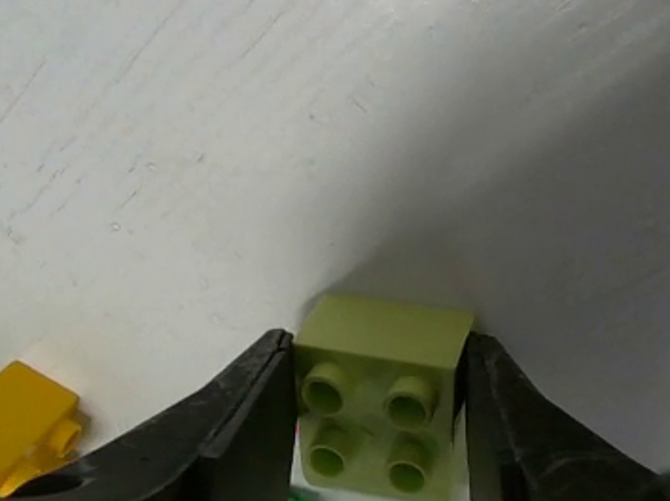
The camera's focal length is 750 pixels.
If the arm must stay on the far side of the yellow brick at pixel (14, 431) from the yellow-green lego at pixel (375, 363), which side of the yellow brick at pixel (14, 431) should it be on, left or right?
Answer: Left
Putting the yellow-green lego at pixel (375, 363) and the yellow brick at pixel (14, 431) in a lunchbox without changing their sideways order in the image, on which side does the yellow brick at pixel (14, 431) end up: right or left?
Answer: Left
